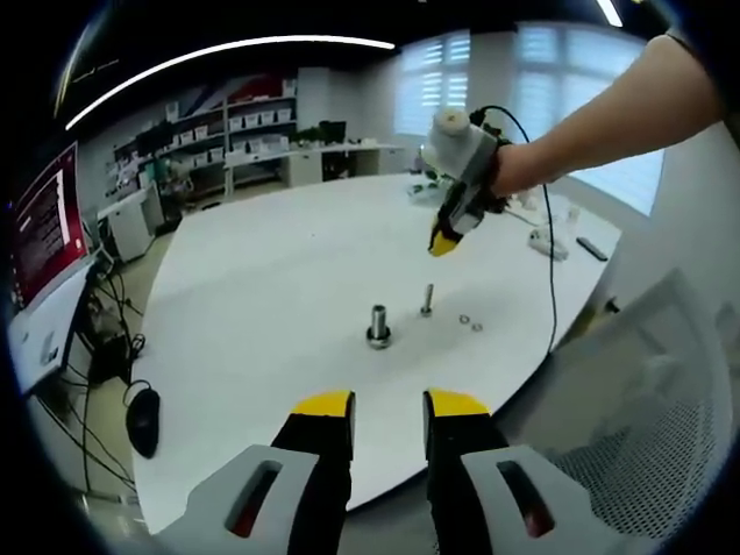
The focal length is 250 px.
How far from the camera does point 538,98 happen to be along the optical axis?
5.136ft

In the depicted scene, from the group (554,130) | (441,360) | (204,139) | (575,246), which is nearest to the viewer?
(554,130)

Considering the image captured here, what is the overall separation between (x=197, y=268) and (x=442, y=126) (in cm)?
63.6

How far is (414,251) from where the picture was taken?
593 millimetres

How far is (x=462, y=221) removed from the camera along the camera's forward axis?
0.911 ft

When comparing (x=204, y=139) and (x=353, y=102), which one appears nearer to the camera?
(x=204, y=139)

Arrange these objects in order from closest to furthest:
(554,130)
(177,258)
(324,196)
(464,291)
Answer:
(554,130), (464,291), (177,258), (324,196)

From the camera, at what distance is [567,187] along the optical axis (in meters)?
1.699

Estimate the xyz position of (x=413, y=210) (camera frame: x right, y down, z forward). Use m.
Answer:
(0.154, -0.242, 0.848)

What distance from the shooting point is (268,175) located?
4411 mm

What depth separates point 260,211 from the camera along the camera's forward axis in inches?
33.84

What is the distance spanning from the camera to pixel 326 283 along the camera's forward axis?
48.6cm

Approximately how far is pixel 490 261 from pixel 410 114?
3.809m

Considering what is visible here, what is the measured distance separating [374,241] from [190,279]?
490 mm

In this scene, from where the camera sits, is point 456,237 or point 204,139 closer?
point 456,237

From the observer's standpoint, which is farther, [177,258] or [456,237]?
[177,258]

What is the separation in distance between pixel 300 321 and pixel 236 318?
0.127 metres

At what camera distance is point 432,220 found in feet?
2.537

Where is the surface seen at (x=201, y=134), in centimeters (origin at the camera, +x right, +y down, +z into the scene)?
(-345.6, -289.2, 348.3)

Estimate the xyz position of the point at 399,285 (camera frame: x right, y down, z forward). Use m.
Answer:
(0.058, 0.016, 0.479)

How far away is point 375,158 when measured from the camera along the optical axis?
3.282 m

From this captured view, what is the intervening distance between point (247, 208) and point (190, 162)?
4.671m

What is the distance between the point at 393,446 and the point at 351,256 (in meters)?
0.420
